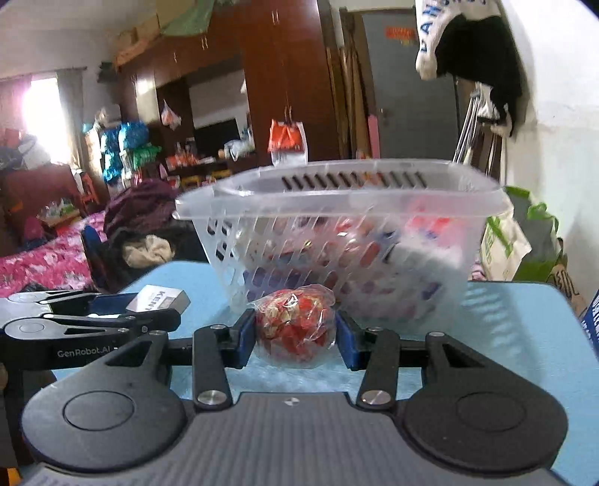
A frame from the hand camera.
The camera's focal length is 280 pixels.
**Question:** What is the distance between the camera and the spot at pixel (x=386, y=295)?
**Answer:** In this image, the depth of the spot at pixel (x=386, y=295) is roughly 21.4 centimetres.

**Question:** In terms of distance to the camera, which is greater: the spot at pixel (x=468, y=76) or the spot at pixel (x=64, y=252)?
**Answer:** Of the spot at pixel (x=468, y=76) and the spot at pixel (x=64, y=252), the more distant from the viewpoint is the spot at pixel (x=64, y=252).

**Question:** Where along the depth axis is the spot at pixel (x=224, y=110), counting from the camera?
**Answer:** The camera is separated from the spot at pixel (x=224, y=110) by 280.5 centimetres.

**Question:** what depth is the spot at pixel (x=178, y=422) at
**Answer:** Seen from the camera, the spot at pixel (x=178, y=422) lies at a depth of 4.6 centimetres.

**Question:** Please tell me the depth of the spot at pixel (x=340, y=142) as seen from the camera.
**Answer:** The distance between the lens and the spot at pixel (x=340, y=142) is 218.6 centimetres.

